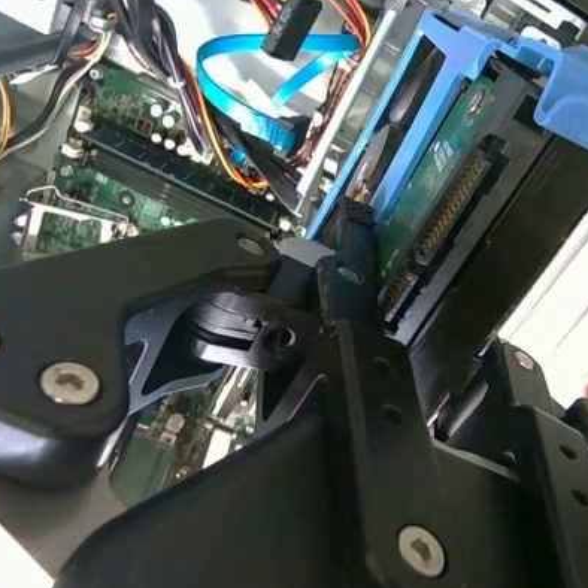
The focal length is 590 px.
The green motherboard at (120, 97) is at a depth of 0.38 metres.
